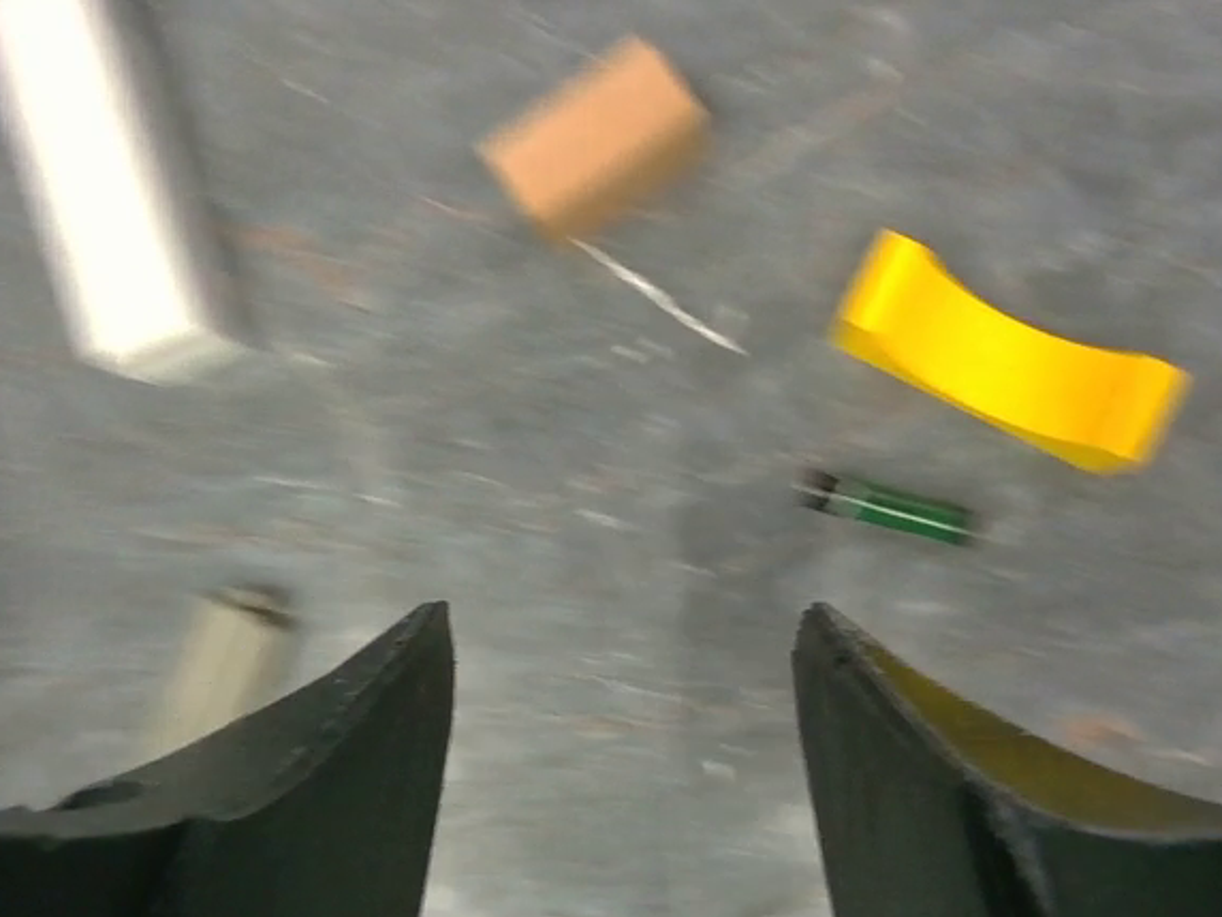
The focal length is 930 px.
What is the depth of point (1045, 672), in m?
0.233
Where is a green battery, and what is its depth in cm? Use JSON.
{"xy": [855, 501], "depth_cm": 23.6}
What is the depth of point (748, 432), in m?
0.244
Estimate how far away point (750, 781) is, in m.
0.238
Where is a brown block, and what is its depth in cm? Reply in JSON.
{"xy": [609, 137], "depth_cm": 22.7}
